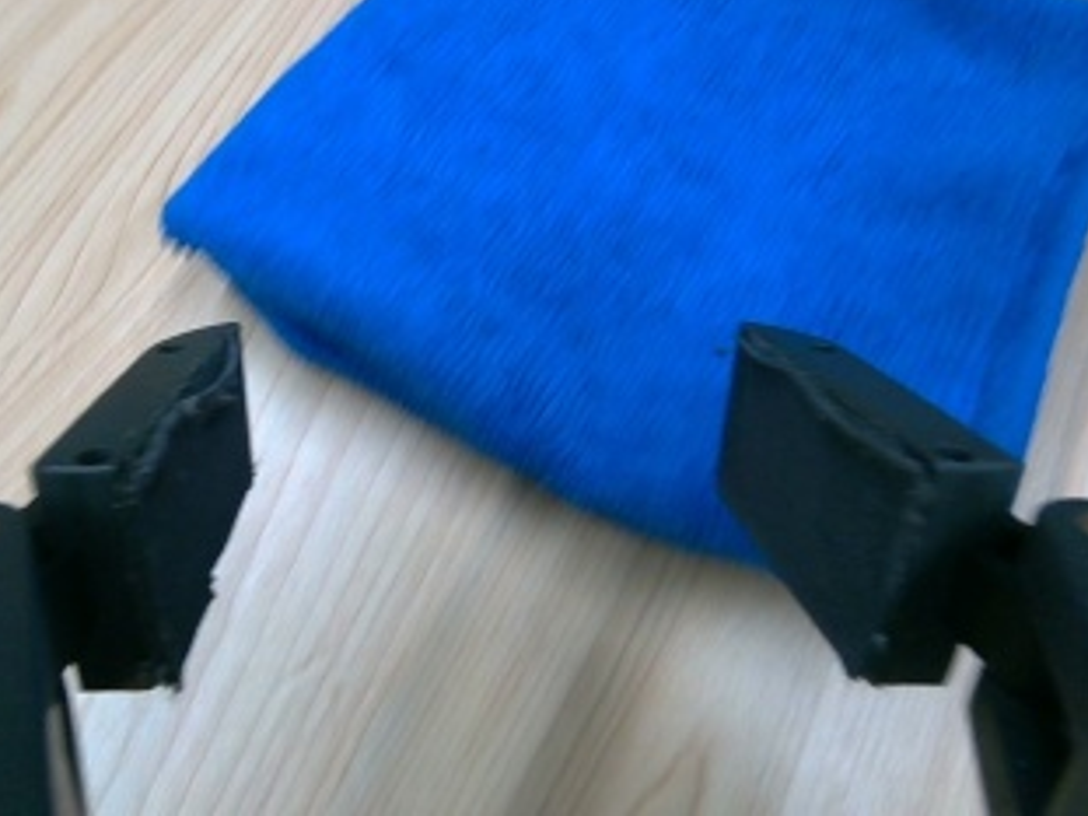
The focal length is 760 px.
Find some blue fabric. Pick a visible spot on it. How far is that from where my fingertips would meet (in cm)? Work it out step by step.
Where the fingertips would meet: pixel (505, 409), depth ≈ 11.2 cm
Blue fabric: pixel (568, 169), depth ≈ 16.6 cm
Forward = object depth - fingertip depth = 16.6 - 11.2 = 5.4 cm
Right of the fingertips ≈ 1.9 cm
Down from the fingertips ≈ -5.1 cm
Distance = √(forward² + right² + down²) = √(5.4² + 1.9² + (-5.1)²) = 7.7 cm
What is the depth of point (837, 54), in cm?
17.6
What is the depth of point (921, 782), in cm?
11.8
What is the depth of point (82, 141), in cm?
20.5
